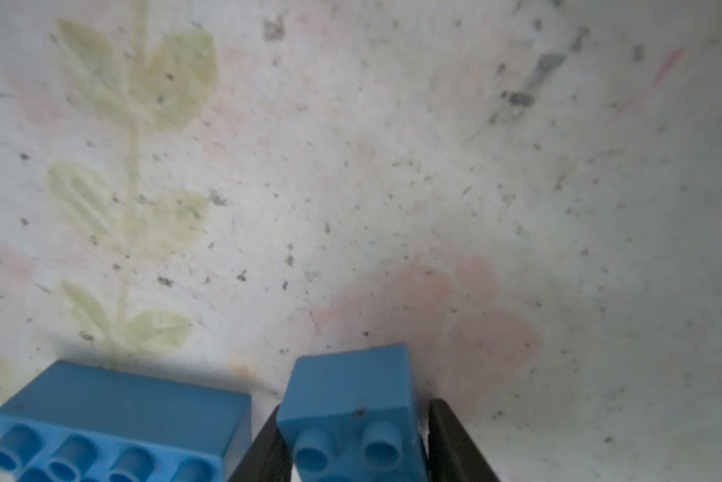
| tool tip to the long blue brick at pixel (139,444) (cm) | 5.7 |
